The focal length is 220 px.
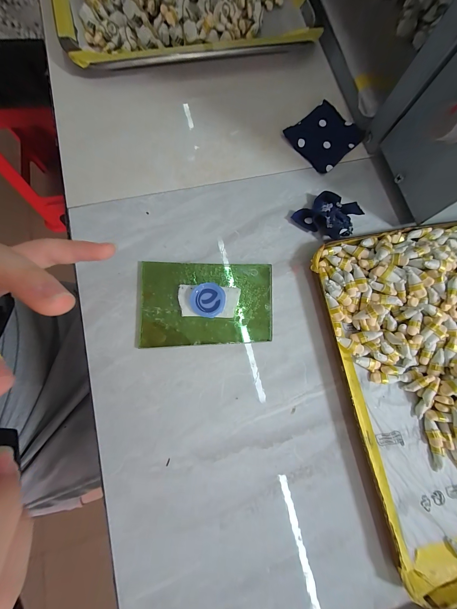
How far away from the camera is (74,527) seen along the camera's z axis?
2.567 ft

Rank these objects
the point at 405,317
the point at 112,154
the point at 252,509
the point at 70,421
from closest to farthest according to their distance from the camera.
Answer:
the point at 252,509, the point at 405,317, the point at 112,154, the point at 70,421

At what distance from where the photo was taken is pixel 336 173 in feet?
0.709

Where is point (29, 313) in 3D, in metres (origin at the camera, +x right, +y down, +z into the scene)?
(-0.259, 0.011, 0.294)

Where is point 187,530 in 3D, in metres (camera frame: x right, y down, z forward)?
(-0.027, 0.149, 0.149)

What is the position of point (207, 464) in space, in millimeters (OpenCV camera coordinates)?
(-15, 112, 157)

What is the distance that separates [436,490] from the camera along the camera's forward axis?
16.1 centimetres

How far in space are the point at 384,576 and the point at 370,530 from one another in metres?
0.025

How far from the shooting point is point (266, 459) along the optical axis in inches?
6.33

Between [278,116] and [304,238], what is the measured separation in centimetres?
13.5

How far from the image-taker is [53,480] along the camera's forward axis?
0.269 meters

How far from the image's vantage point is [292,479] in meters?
0.159

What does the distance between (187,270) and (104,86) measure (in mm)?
209

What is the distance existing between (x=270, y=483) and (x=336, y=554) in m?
0.061

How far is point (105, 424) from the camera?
15.7 cm

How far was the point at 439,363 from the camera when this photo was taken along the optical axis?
0.552ft

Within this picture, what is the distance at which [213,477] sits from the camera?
0.156 meters

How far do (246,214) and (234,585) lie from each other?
26.7 centimetres

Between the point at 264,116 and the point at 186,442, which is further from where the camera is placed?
the point at 264,116

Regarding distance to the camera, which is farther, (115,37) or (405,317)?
(115,37)

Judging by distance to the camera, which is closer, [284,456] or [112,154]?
[284,456]

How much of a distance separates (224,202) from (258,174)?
43 millimetres

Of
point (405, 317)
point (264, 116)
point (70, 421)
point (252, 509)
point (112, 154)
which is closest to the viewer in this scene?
point (252, 509)
